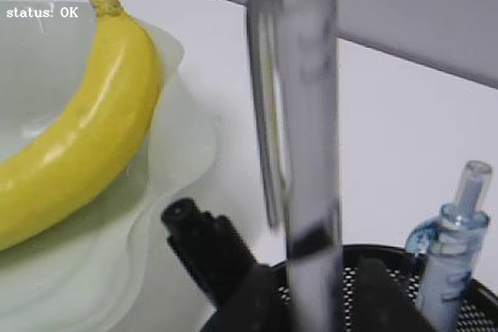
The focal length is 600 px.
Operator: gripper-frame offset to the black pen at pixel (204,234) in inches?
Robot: left 0.9, up 0.5, forward 0.5
